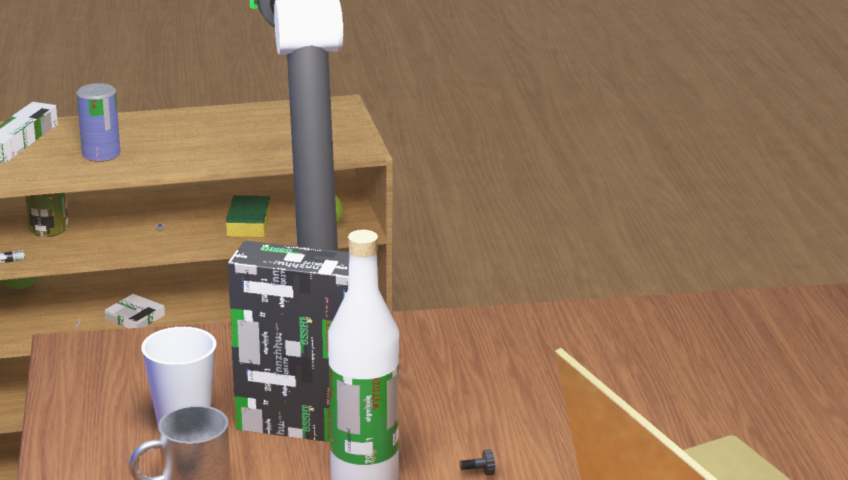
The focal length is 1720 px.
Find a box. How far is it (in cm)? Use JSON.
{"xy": [284, 336], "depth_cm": 194.3}
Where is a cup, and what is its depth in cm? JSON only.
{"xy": [179, 368], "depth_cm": 193.5}
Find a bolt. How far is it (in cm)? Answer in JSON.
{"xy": [480, 463], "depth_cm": 192.9}
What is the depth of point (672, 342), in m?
2.209
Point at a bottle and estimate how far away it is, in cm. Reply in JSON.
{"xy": [363, 374], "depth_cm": 183.2}
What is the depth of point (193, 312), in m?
3.111
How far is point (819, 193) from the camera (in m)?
4.693
